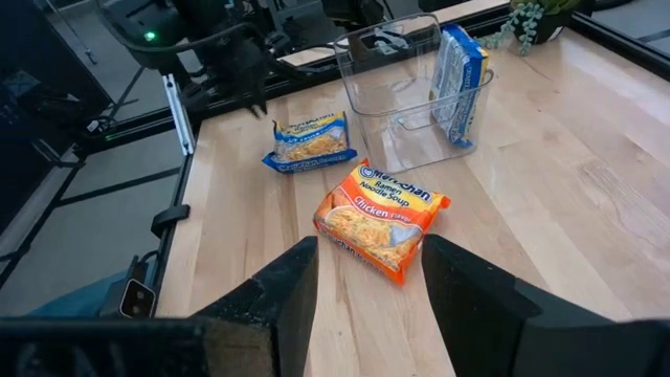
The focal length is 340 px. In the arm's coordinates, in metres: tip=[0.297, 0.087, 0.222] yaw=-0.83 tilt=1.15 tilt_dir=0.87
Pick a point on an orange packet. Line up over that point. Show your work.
Orange packet: at (381, 214)
Where the gripper would land: below the picture
Gap right in the picture ≈ -0.019 m
Gap up in the picture ≈ 0.182 m
Picture right, in the arm's axes = (cos(yaw), sin(yaw)) = (cos(-0.83), sin(-0.83)) = (0.675, -0.738)
Picture up, in the arm's axes = (-sin(yaw), cos(yaw)) = (0.738, 0.675)
Move = gap right × picture right + gap up × picture up = -0.019 × (0.675, -0.738) + 0.182 × (0.738, 0.675) = (0.121, 0.137) m
Target = tip + move = (0.297, 0.087) + (0.121, 0.137) = (0.418, 0.224) m
Length of the move = √(0.121² + 0.137²) = 0.183 m
Lined up already (within 0.02 m)? 0.183 ≥ 0.02, so no
